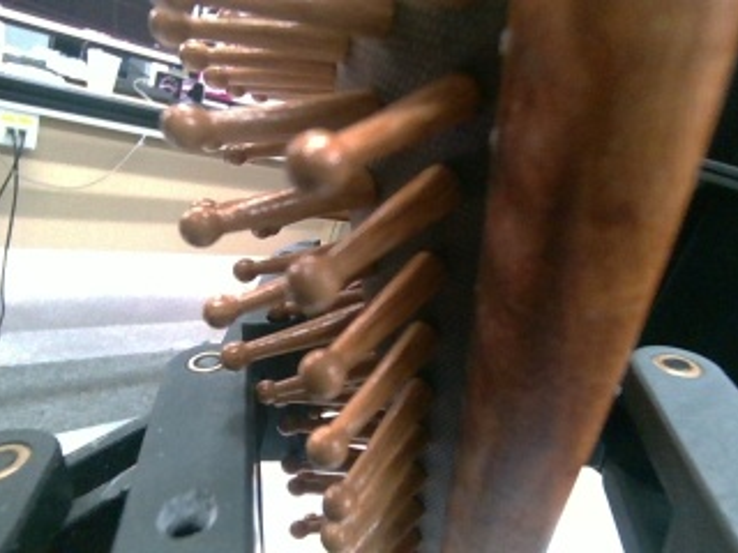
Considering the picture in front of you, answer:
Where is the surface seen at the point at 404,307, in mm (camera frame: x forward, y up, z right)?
(62, -4, 4)

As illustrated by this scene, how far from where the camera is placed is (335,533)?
7.3 cm

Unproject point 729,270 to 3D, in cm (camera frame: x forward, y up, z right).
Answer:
(104.1, 1.2, 74.4)

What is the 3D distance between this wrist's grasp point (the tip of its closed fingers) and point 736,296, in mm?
1192

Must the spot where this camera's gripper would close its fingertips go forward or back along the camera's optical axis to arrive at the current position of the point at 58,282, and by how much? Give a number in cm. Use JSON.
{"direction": "forward", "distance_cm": 133.6}

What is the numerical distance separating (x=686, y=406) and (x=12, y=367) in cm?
163.9

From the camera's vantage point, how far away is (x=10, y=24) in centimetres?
129.5

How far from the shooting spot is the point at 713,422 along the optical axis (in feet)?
0.217

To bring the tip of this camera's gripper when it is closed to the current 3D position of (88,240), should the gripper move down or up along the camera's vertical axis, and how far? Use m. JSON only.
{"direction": "up", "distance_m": 0.104}

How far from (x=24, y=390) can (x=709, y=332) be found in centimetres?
165.2

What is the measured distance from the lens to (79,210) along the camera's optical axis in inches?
50.34

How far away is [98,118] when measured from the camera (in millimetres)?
881

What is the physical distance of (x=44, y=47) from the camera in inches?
53.75

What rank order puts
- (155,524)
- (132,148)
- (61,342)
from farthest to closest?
(61,342) → (132,148) → (155,524)

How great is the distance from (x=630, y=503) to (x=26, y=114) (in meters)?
1.387

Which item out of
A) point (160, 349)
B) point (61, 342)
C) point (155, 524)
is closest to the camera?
point (155, 524)

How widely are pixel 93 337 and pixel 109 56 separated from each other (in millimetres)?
848

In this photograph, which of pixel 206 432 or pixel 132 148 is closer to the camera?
pixel 206 432

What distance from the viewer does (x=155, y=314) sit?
173.5 cm

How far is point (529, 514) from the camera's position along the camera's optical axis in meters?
0.066

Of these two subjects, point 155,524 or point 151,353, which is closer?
point 155,524

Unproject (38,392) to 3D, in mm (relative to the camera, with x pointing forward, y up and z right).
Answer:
(1301, -310, -880)

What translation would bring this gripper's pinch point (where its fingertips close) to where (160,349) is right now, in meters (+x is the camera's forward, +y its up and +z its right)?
(1.539, -0.235, -0.704)

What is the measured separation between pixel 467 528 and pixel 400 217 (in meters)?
0.048

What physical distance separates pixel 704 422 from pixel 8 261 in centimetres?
159.5

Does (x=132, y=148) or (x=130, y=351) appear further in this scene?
(x=130, y=351)

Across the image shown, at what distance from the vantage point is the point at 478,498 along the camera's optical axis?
0.223ft
